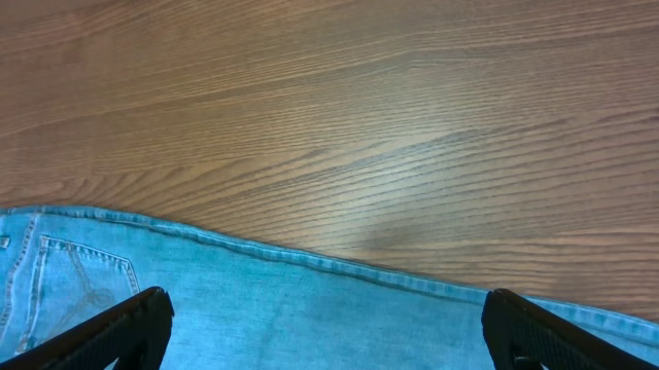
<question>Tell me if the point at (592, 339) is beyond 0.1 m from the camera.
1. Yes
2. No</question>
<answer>2</answer>
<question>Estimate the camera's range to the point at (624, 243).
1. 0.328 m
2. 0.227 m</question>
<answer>1</answer>
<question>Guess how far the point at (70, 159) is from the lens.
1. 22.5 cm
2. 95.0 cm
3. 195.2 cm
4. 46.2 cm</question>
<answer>4</answer>
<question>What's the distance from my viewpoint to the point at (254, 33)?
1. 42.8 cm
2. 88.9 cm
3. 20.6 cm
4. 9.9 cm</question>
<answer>1</answer>
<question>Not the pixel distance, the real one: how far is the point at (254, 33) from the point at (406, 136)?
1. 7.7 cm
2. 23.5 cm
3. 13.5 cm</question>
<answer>2</answer>
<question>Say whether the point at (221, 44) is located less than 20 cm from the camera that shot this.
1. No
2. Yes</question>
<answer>1</answer>
